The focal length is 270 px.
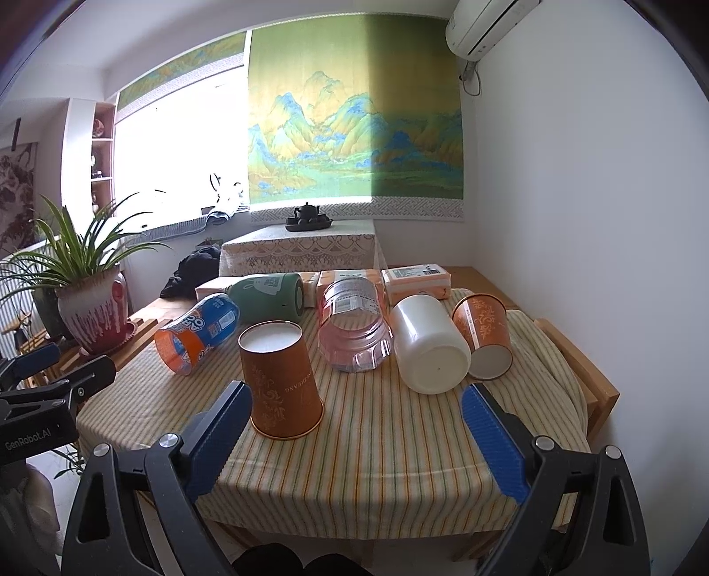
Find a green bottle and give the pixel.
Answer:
[270,297]

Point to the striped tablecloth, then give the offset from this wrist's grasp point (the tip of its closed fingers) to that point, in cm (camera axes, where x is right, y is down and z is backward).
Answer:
(377,443), offset (1.7, 7.8, -7.9)

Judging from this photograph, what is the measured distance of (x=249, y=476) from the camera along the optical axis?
173mm

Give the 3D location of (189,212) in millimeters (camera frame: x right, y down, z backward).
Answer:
(-1394, -792, -1896)

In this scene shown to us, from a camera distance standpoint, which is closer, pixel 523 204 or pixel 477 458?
pixel 477 458

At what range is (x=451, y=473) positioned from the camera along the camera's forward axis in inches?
6.75

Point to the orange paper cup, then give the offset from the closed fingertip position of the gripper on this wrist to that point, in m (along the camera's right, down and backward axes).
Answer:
[284,381], offset (-0.055, 0.020, -0.068)

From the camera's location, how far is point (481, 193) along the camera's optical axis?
1.557 m

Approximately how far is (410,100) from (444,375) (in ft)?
6.113

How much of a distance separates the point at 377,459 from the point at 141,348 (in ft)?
1.541

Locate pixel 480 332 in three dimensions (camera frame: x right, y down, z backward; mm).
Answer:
(129, 27, -263)

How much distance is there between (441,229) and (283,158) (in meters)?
1.192

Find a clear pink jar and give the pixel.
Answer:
(355, 328)

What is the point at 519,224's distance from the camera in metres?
1.143

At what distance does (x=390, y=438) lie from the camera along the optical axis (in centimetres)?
21.4

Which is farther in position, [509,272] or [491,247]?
[491,247]

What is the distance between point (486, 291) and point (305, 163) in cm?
139.5

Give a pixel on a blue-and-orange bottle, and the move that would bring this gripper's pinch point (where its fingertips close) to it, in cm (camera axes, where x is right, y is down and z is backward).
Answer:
[200,332], offset (-19.3, -0.4, -16.8)

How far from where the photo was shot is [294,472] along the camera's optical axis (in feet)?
0.593

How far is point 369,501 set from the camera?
15.9 centimetres

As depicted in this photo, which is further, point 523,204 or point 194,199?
point 194,199

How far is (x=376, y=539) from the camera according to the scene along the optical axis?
0.590 ft

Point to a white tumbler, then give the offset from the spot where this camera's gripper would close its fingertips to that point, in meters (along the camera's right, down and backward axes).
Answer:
(430, 344), offset (0.065, -0.004, -0.106)
